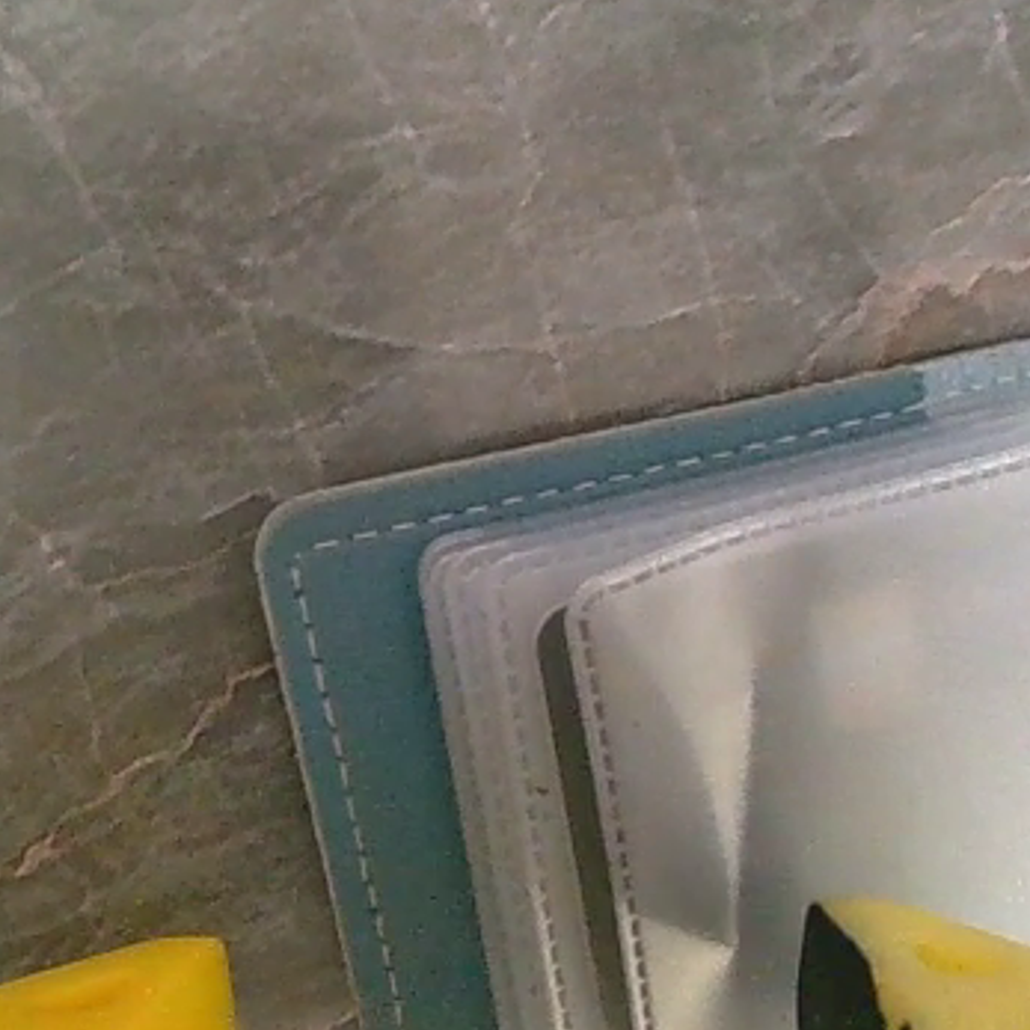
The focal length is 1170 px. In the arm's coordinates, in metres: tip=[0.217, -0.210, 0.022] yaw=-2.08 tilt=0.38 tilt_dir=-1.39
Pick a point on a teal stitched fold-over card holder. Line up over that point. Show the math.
Teal stitched fold-over card holder: pixel (342, 794)
Where the gripper would land: (491, 917)
Gap right in the image ≈ -0.012 m
Gap up in the image ≈ 0.011 m
Image right, in the arm's axes = (cos(yaw), sin(yaw)) = (cos(-2.08), sin(-2.08)) = (-0.487, -0.873)
Image up, in the arm's axes = (-sin(yaw), cos(yaw)) = (0.873, -0.487)
Move = gap right × image right + gap up × image up = -0.012 × (-0.487, -0.873) + 0.011 × (0.873, -0.487) = (0.015, 0.005) m
New position = tip + move = (0.217, -0.210) + (0.015, 0.005) = (0.232, -0.205) m
Distance to move = √(0.015² + 0.005²) = 0.016 m
Already lined up (within 0.02 m)? 0.016 < 0.02, so yes
